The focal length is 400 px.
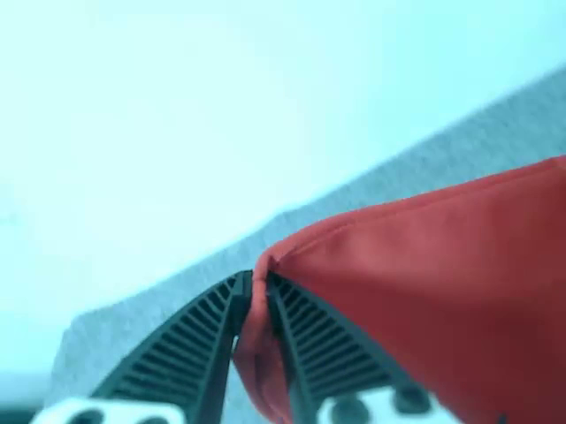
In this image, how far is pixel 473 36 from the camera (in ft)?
1.264

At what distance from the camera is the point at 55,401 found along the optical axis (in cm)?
51.1

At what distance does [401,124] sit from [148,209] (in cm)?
29.8

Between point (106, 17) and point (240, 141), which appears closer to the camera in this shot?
point (106, 17)

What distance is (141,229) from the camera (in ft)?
1.546

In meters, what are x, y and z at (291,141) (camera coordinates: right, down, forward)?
(0.010, -0.077, 0.429)

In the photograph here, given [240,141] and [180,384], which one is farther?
[240,141]

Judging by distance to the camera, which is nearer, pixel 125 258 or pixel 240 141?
pixel 240 141

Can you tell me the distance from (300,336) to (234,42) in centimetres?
30.2

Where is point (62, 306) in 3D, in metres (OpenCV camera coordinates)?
(-0.301, 0.129, 0.549)

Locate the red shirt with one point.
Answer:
(424, 274)

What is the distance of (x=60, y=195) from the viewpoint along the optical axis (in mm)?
412

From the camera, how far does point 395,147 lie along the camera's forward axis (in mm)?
455

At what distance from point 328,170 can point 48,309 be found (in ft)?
1.384

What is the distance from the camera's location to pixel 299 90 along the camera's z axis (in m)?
0.385

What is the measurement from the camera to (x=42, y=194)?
1.336 feet

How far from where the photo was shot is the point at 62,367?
1.787ft

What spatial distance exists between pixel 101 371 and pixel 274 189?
1.032 feet
